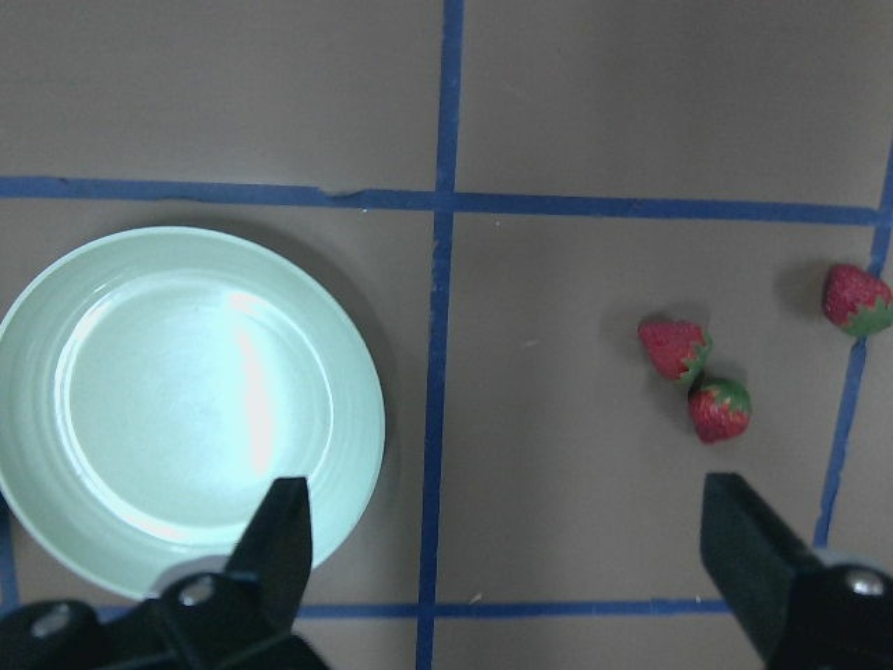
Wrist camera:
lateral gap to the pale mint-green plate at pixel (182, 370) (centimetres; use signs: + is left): 15.8
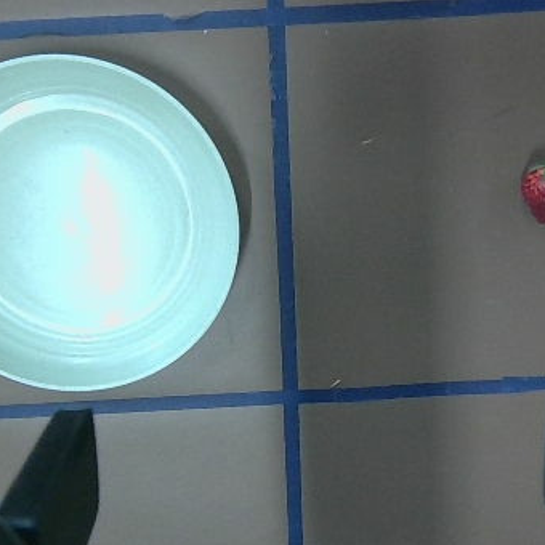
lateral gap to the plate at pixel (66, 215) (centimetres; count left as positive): 13.6
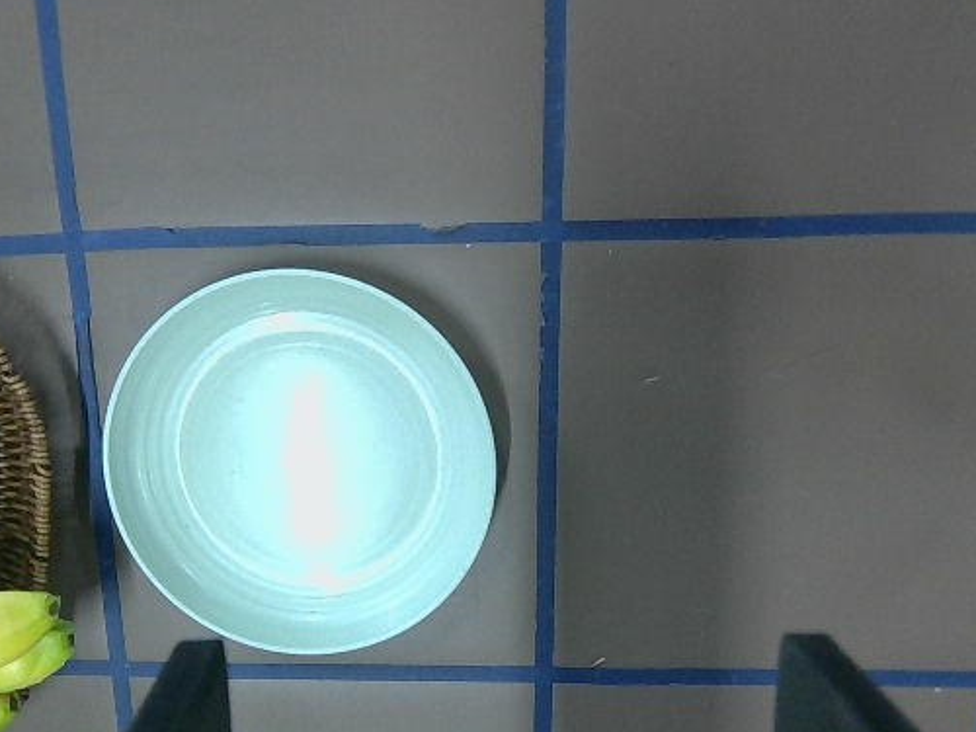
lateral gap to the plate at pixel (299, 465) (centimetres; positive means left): 8.8
